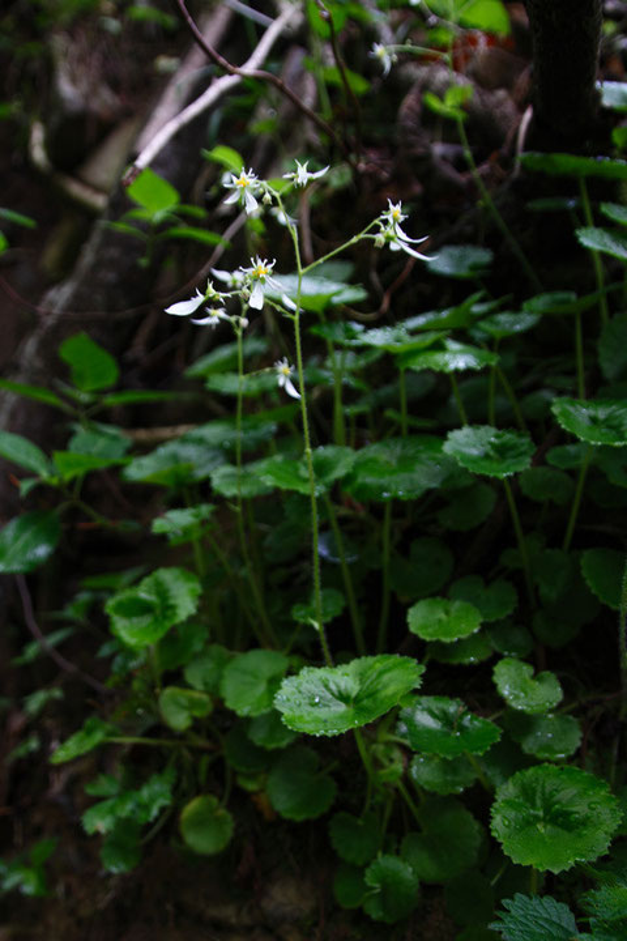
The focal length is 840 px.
Give me the longest visible dimension of the white flower near 397,233.
A) 4.0 cm B) 2.2 cm

B)

the white flower near 397,233, width

1.4 cm

In actual size, not how it looks in the picture, is the round green leaf near 346,693 or the green stem near 310,452 bigger?
A) the green stem B) the round green leaf

A)

how far away is the white flower near 397,233 from the round green leaf near 346,693
A) 8.2 cm B) 16.2 cm

B)

Find the distance between the round green leaf near 346,693 and the camera.
A) 61.8 cm B) 13.5 cm C) 132.1 cm D) 28.9 cm

D)

How far away does the green stem near 310,452 sit from the point where this was shot?
A) 14.3 cm B) 29.9 cm

B)

